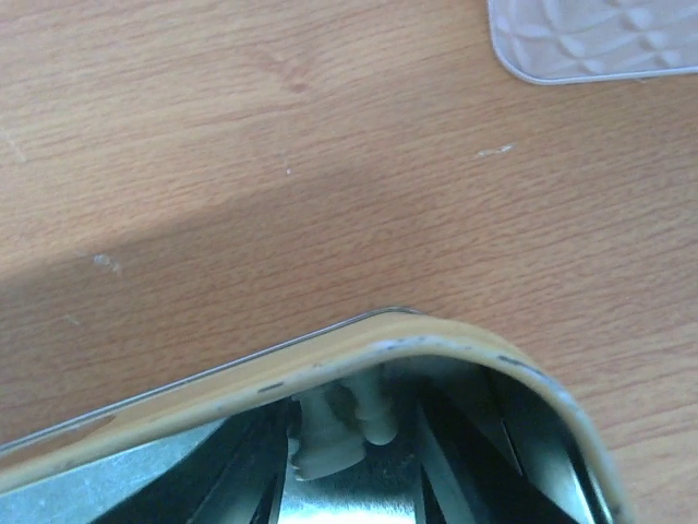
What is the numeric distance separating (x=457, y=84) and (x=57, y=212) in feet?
0.362

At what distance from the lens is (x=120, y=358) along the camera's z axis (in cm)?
10.8

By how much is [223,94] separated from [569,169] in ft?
0.298

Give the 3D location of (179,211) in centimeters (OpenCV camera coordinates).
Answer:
(-4.4, -1.3, 11.0)

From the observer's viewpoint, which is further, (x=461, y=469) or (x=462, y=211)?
(x=462, y=211)

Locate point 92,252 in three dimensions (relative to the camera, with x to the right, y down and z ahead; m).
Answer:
(-0.067, -0.002, 0.111)

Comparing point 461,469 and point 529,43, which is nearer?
point 461,469

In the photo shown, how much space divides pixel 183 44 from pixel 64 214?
56 millimetres

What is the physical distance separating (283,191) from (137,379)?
60 mm

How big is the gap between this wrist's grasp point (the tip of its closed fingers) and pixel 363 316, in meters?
0.021

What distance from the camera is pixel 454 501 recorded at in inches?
2.62

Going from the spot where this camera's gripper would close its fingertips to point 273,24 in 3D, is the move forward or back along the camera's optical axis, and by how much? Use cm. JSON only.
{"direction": "forward", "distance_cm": 1.8}

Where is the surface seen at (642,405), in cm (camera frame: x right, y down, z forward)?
(6.9, 3.4, 9.9)

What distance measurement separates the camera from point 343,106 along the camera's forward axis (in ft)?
0.361

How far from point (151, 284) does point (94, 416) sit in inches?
1.42

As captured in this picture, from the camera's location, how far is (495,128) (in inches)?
4.22

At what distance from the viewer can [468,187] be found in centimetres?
10.6

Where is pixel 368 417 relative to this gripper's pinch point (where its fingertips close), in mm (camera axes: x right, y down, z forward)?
(3, 3, 0)

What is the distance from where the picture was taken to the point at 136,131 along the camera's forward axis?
11.3 centimetres

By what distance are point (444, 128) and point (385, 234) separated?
1.22 inches

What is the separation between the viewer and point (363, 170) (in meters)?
0.108

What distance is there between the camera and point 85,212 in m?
0.112

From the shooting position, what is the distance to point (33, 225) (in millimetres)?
112

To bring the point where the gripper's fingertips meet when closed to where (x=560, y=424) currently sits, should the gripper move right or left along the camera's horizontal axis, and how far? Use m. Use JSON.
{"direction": "right", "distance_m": 0.024}
